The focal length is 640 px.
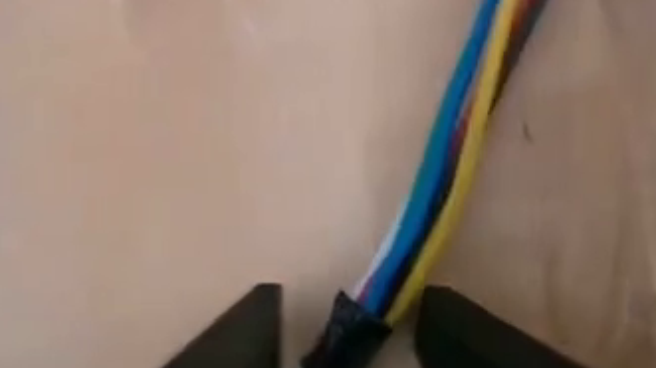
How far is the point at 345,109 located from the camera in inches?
4.16

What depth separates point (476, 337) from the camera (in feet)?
0.278

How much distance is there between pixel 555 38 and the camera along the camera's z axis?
0.335ft

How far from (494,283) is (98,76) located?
0.250ft

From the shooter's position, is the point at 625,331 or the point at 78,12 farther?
the point at 78,12

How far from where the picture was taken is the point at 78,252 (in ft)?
0.359

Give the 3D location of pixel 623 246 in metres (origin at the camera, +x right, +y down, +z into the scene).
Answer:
(0.044, 0.009, 0.096)

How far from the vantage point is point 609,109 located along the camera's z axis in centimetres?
9.9

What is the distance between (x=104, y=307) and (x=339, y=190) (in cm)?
4.5

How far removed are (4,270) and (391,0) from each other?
0.082 metres

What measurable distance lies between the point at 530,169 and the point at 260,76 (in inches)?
1.82

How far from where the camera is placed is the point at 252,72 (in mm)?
109

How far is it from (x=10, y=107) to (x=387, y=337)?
79 millimetres

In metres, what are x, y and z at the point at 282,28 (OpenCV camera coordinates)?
(-0.008, -0.026, 0.109)

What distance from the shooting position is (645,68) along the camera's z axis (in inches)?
3.91

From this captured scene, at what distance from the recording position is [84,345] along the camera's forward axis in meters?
0.107

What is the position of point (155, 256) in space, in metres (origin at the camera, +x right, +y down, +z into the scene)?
(-0.029, 0.012, 0.107)

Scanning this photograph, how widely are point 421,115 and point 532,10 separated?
2.4 cm

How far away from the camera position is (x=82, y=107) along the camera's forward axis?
11.3cm
